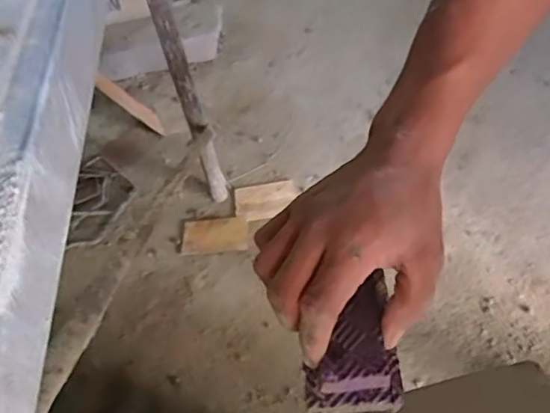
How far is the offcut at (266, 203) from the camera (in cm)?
139.8
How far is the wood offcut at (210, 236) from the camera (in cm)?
134.3
